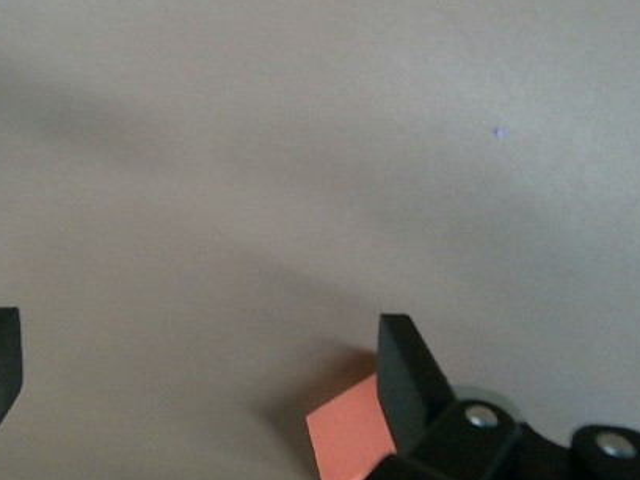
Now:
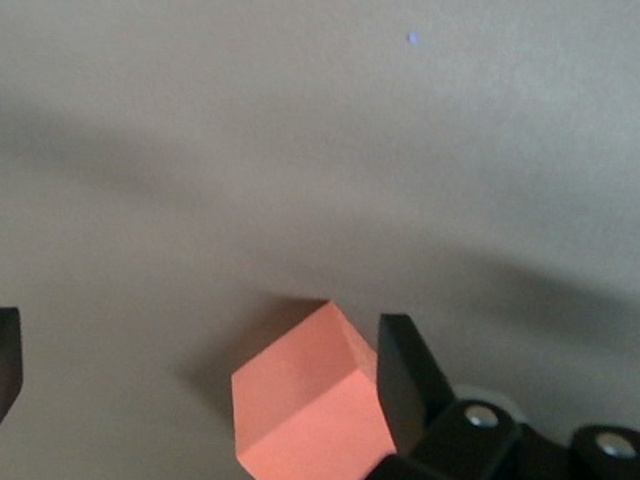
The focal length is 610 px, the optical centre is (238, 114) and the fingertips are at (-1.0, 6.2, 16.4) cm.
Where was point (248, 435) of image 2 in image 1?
[334, 476]
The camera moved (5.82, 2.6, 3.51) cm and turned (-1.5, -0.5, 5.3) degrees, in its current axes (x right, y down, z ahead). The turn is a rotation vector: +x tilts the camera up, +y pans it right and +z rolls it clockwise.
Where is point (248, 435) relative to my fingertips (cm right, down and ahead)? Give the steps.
In image 1: (334, 476)
Lens distortion: small
Corrected for the turn = (334, 476) rotated by (1.5, 0.5, -5.3) degrees = (370, 445)
Disparity in x = 370 - 248 = 122 px
Pixels from centre = 370 - 238 = 132 px
Depth = (focal length * move right - pixels from centre * move ahead) / disparity = (610 * 5.82 - 132 * 3.51) / 122 = (3550.2 - 463.32) / 122 = 3086.88 / 122 = 25.3 cm
Right of the camera = (x - centre x) * depth / focal length = (248 - 238) * 25.3 / 610 = 0.4 cm
Down from the camera = (y - centre y) * depth / focal length = (435 - 114) * 25.3 / 610 = 13.3 cm
Offset = (right, down, depth) - fingertips = (0.4, 13.3, 25.3) - (-1.0, 6.2, 16.4) = (1.4, 7.1, 8.9) cm
Between the fingers? no
